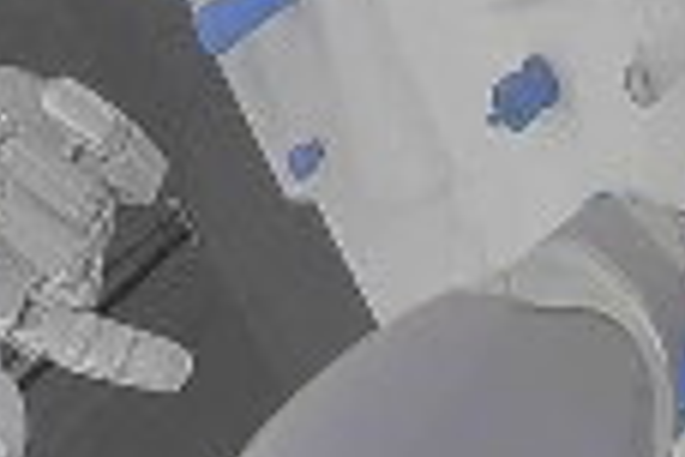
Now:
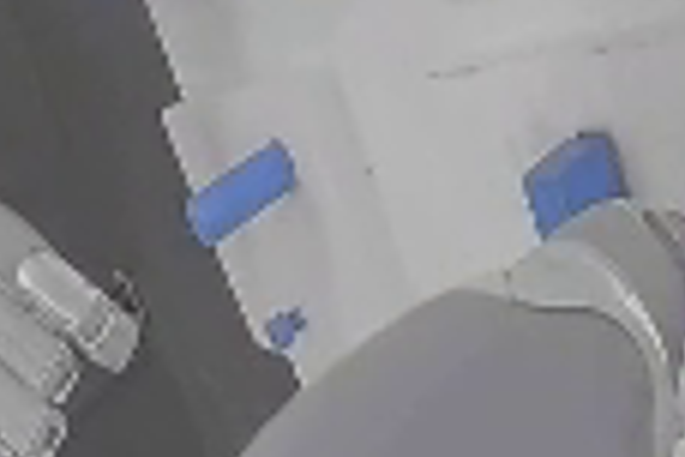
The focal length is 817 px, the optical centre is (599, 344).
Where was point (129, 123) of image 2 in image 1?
[159, 17]
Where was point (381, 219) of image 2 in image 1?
[377, 0]
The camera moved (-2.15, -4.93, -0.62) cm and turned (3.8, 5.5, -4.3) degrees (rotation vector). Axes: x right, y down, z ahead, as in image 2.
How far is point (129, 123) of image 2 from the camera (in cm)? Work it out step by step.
Same point in image 1: (159, 17)
Lens distortion: too large to triangulate
Estimated depth ≈ 44.7 cm
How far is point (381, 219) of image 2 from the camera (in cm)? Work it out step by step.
Same point in image 1: (377, 0)
Lens distortion: too large to triangulate
Estimated depth ≈ 26.6 cm
